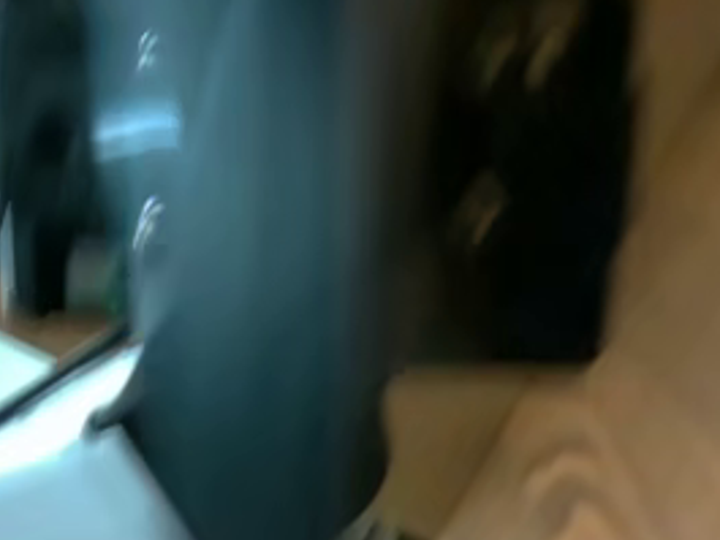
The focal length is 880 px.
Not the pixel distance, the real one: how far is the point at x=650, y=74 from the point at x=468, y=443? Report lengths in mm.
roughly 395 mm
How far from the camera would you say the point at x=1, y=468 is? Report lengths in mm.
Its depth is about 233 mm.
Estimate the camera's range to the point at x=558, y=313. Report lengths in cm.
13.5 cm, roughly.
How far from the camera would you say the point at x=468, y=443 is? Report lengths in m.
It's about 0.887 m away.
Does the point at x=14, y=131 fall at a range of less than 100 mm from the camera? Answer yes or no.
No.
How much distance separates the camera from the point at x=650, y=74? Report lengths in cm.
It's about 80.4 cm away.
